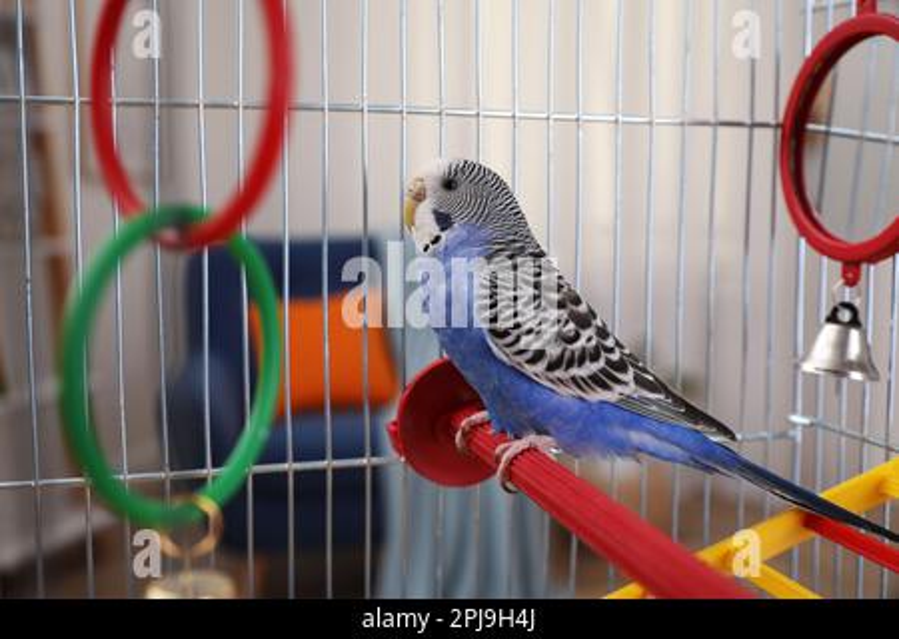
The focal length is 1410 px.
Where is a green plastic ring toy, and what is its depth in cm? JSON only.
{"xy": [80, 354], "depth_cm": 31.1}
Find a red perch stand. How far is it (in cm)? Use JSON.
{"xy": [544, 488], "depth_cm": 36.3}
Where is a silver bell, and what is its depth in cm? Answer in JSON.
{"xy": [842, 348], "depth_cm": 47.2}
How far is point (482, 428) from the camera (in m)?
0.452
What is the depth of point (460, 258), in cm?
44.9
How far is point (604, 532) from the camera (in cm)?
32.4
